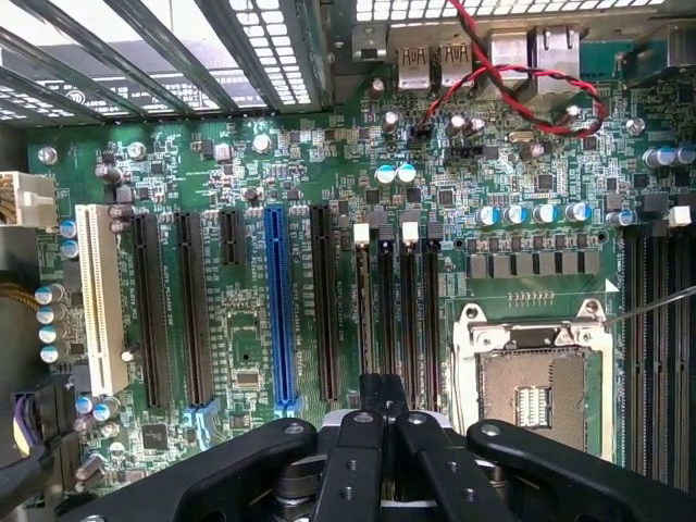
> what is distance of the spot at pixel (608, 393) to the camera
About 20.2 centimetres.
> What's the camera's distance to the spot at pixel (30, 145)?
About 19.7 centimetres.
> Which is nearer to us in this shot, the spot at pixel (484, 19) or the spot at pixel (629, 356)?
The spot at pixel (484, 19).
